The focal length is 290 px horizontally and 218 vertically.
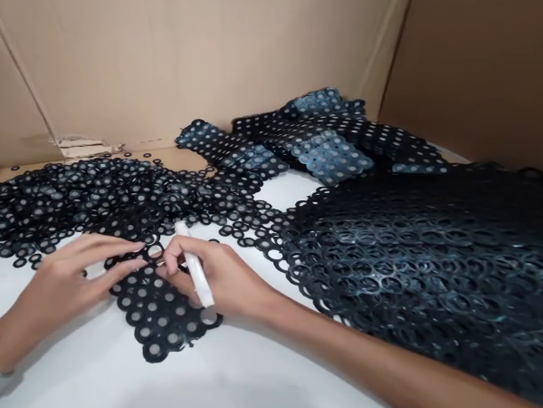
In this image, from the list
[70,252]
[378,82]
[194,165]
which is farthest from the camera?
[378,82]

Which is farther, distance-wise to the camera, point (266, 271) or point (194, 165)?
point (194, 165)

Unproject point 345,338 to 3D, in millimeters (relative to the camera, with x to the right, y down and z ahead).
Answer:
(54, 150, 331)

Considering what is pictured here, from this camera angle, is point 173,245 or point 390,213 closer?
point 173,245

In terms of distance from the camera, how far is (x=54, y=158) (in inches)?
21.53

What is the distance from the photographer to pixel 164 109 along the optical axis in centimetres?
56.6

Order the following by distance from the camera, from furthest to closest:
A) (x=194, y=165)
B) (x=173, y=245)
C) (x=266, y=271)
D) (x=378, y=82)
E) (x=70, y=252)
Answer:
(x=378, y=82) > (x=194, y=165) > (x=266, y=271) > (x=173, y=245) > (x=70, y=252)

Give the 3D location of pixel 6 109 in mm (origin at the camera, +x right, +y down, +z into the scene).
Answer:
(-513, -235, 416)

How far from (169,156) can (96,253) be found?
38.6cm

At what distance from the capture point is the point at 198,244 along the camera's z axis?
335 millimetres

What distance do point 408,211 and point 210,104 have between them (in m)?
0.433

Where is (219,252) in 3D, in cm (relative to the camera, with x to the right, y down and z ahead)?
(-5.8, 6.9, 33.3)

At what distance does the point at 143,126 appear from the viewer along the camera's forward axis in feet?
1.905

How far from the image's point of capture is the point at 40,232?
40.7 cm

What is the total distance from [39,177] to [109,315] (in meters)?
0.336

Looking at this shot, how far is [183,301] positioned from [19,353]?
172mm

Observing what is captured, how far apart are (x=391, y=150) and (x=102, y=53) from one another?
56.6 cm

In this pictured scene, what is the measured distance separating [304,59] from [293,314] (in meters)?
0.602

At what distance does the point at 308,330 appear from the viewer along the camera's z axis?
0.325m

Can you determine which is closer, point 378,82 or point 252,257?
point 252,257

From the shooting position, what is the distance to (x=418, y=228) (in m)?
0.470

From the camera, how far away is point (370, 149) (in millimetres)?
578

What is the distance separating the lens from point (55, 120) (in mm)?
479
